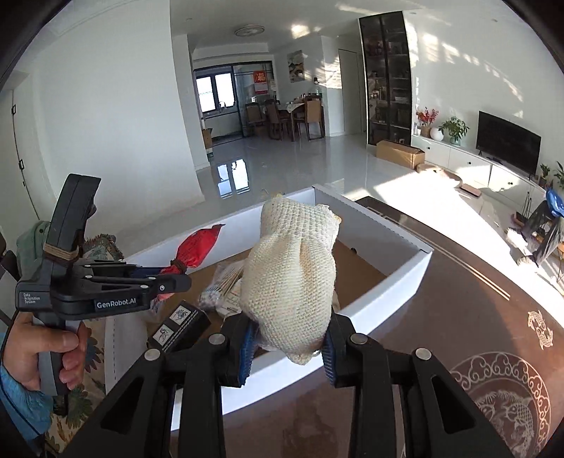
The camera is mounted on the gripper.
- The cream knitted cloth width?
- 4.4 centimeters
